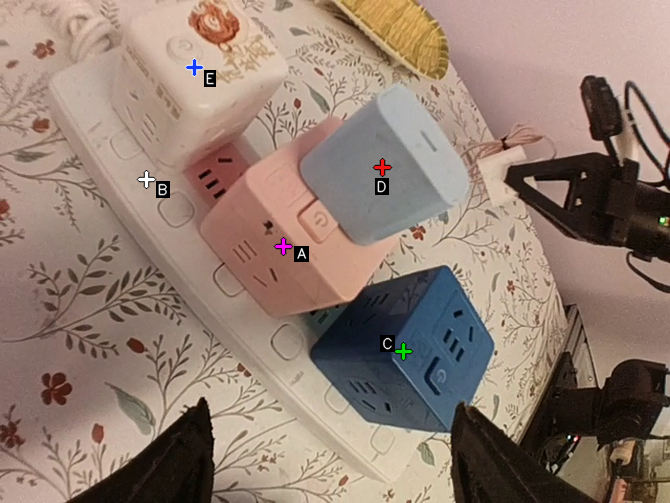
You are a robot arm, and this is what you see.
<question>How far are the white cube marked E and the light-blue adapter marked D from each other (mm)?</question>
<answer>The Euclidean distance from the white cube marked E to the light-blue adapter marked D measures 77 mm.</answer>
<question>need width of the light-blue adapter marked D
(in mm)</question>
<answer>For the light-blue adapter marked D, the width is 48 mm.</answer>
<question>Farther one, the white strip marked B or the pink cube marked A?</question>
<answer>Of the pair the white strip marked B and the pink cube marked A, the one farther out is the white strip.</answer>
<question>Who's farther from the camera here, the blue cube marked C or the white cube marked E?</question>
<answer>Comparing the white cube marked E and the blue cube marked C, the more distant object is the blue cube.</answer>
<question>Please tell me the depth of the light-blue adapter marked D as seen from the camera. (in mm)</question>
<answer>The distance between the lens and the light-blue adapter marked D is 104 mm.</answer>
